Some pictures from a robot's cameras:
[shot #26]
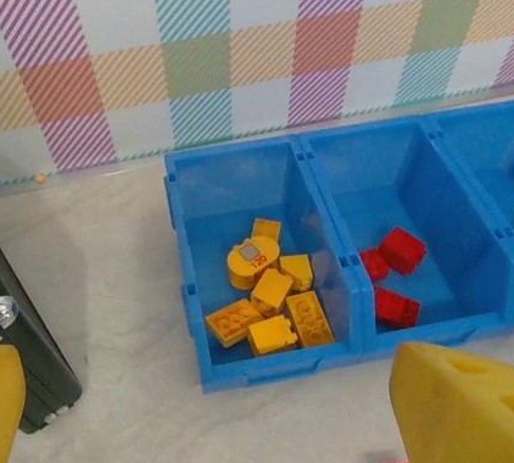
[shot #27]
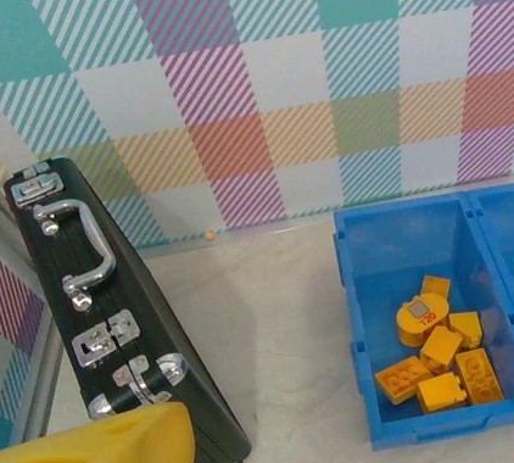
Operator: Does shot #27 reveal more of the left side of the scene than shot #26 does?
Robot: Yes
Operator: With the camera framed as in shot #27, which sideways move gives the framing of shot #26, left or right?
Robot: Right
